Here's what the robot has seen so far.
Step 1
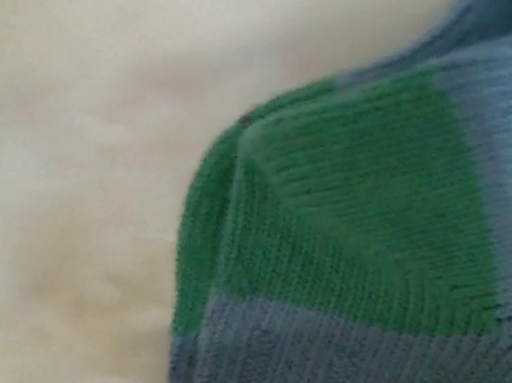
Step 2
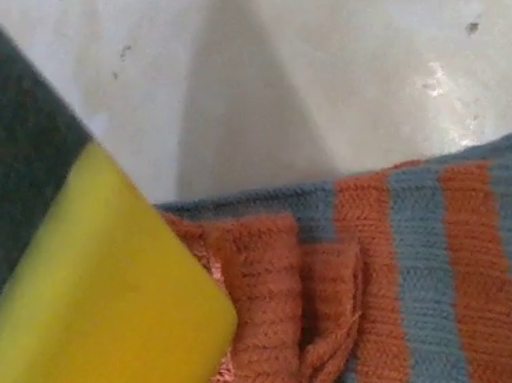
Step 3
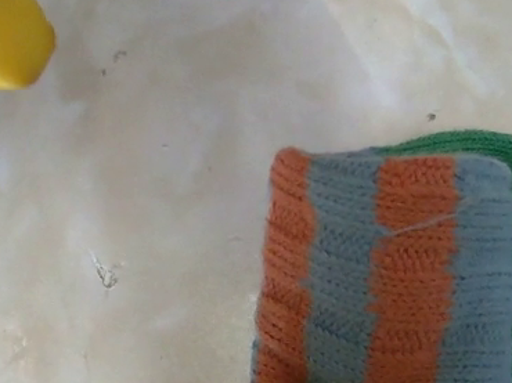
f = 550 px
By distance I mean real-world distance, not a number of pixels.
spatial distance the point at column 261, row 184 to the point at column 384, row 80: 40 mm
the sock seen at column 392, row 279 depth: 85 mm
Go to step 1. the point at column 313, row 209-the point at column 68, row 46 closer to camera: the point at column 313, row 209
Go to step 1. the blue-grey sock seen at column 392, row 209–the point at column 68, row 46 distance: 75 mm
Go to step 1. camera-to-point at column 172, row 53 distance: 105 mm
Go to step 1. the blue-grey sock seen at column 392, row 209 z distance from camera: 78 mm
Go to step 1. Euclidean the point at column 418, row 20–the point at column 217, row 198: 44 mm
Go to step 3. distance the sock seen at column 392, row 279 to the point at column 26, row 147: 96 mm
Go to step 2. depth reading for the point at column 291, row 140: 110 mm
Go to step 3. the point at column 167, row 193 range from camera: 128 mm
